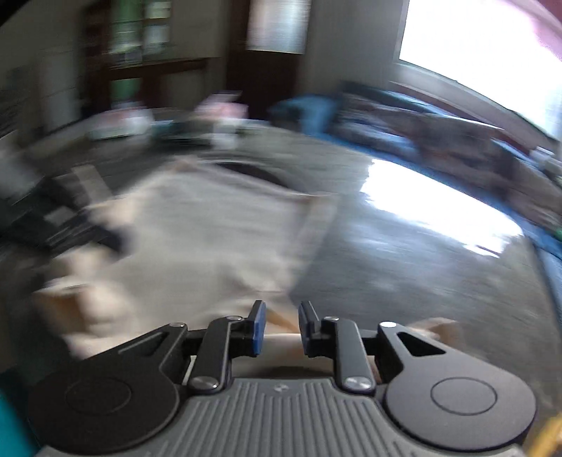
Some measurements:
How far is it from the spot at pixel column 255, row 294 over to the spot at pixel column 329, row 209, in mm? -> 194
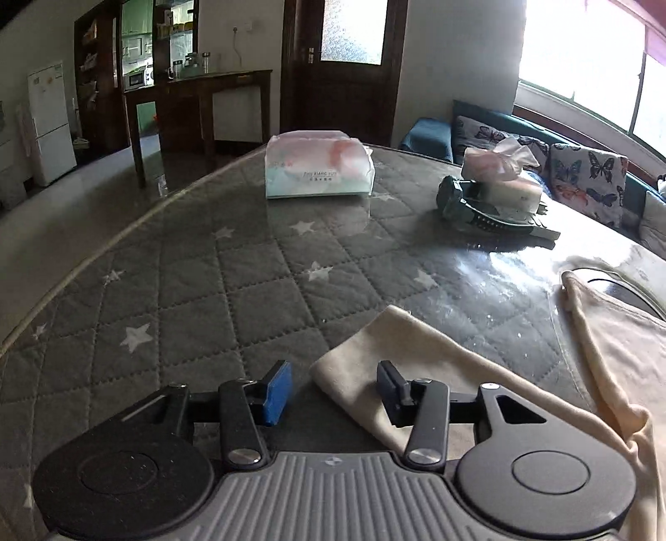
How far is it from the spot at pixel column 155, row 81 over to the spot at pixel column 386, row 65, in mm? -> 2097
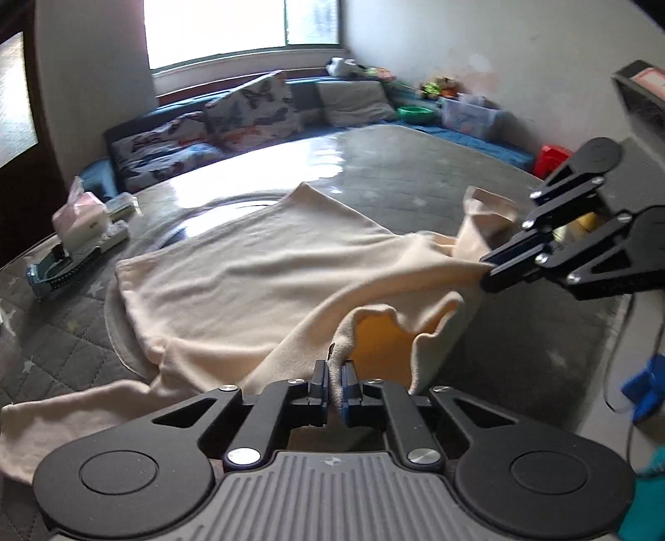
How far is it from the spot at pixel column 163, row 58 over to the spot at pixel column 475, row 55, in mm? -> 2542
